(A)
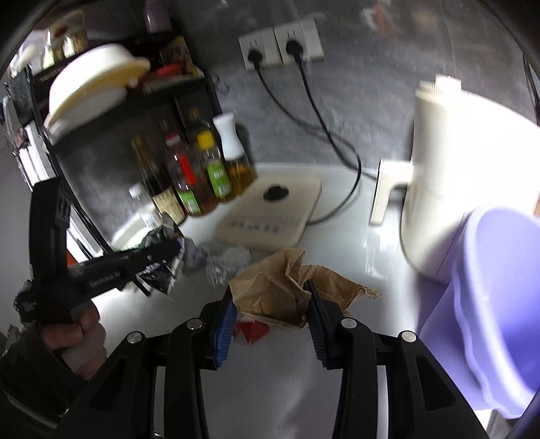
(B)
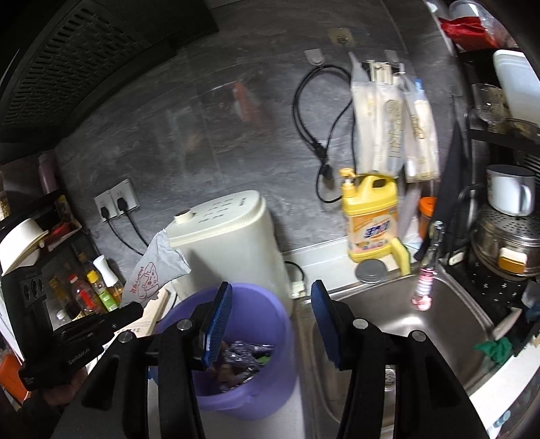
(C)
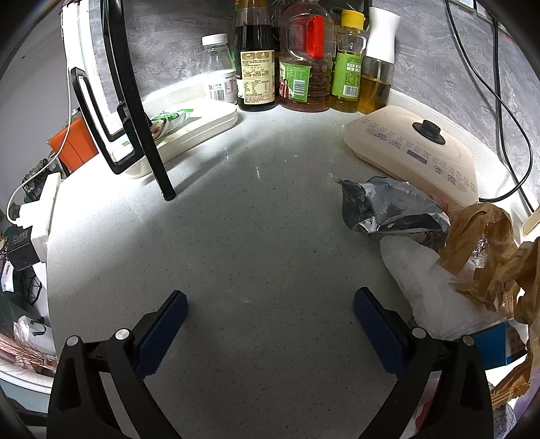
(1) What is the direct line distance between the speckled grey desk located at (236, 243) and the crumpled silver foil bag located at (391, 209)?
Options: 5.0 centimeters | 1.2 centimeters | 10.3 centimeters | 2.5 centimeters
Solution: 10.3 centimeters
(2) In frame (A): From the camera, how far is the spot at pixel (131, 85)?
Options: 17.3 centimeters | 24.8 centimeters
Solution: 24.8 centimeters
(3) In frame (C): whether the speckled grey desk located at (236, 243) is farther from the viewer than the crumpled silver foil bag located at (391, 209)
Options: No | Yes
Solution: Yes
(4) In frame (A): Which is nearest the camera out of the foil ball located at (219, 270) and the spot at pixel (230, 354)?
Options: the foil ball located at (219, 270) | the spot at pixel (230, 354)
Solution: the spot at pixel (230, 354)
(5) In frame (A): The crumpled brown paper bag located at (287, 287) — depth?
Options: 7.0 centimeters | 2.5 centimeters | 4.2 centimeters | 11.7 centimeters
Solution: 11.7 centimeters
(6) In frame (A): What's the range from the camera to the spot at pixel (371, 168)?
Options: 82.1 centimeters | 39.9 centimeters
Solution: 39.9 centimeters
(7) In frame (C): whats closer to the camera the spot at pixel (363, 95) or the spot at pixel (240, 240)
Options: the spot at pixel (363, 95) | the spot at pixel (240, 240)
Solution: the spot at pixel (240, 240)
